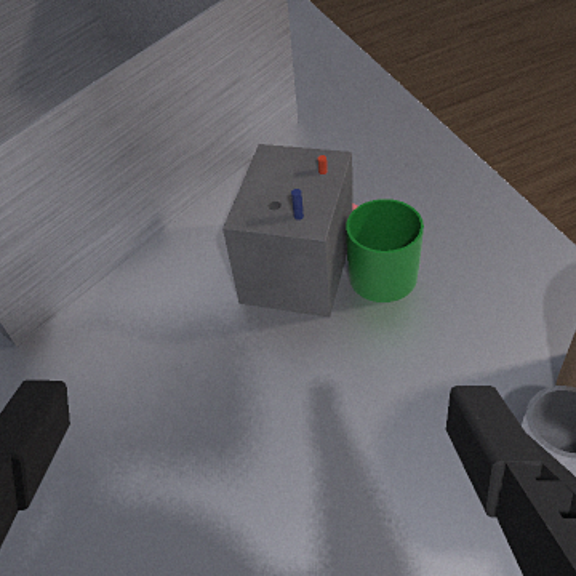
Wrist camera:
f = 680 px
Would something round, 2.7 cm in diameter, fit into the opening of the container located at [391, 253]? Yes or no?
Yes
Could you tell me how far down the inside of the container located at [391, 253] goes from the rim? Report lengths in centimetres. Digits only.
4.9
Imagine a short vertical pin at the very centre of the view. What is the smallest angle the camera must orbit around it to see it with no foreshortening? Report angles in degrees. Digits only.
50
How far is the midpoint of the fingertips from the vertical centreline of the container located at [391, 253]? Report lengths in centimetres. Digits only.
24.9
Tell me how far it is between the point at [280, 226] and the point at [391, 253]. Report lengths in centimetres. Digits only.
7.2
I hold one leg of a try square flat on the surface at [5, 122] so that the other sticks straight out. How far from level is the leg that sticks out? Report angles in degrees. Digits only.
90
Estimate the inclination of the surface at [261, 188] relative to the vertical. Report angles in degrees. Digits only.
90
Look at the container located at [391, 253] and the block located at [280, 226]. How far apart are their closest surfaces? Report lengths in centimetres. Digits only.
0.4
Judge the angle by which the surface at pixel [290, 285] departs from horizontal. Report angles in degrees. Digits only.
90
